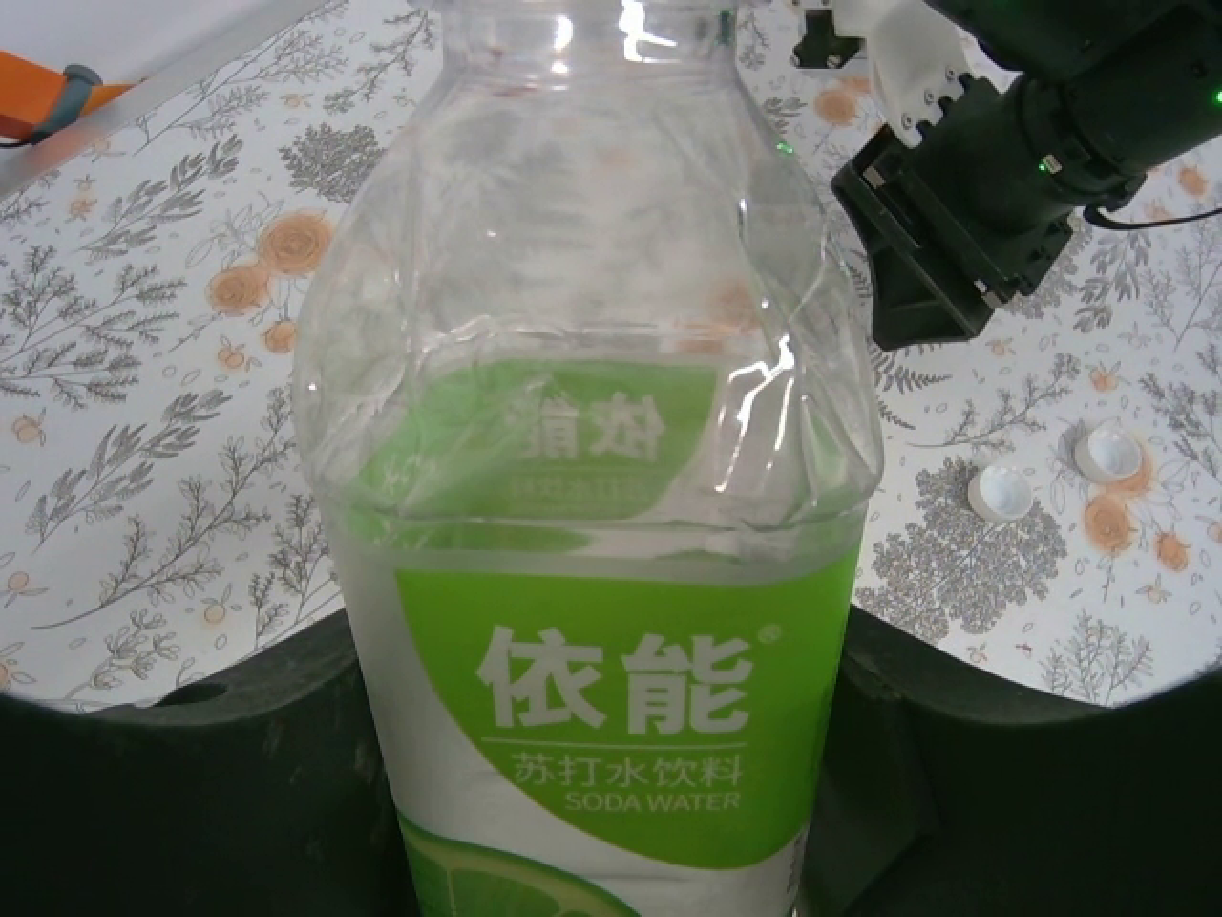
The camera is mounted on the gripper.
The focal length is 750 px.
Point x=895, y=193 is 11.3 centimeters above the work surface.
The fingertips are 22.3 centimeters off the work surface.
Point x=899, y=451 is 0.0 centimeters above the work surface.
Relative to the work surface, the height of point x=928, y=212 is 11.6 centimeters.
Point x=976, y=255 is 11.2 centimeters above the work surface.
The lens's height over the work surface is 36.9 centimeters.
